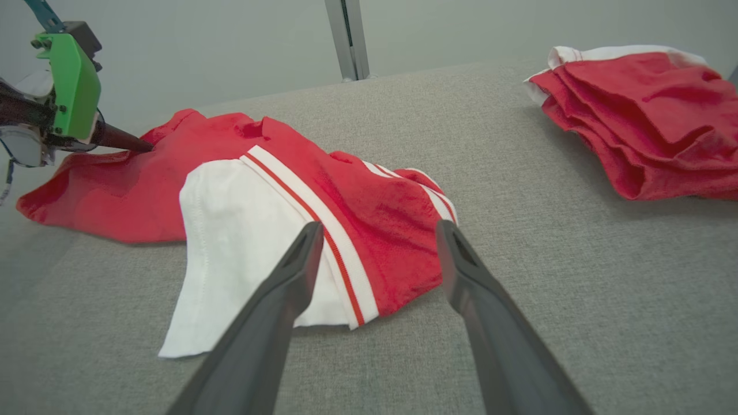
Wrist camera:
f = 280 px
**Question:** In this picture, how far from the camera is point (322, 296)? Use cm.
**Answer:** ~15.3 centimeters

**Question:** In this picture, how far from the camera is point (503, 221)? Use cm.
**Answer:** ~19.2 centimeters

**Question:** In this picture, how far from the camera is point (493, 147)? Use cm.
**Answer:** ~24.4 centimeters

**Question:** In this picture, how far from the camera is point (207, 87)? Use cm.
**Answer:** ~77.4 centimeters

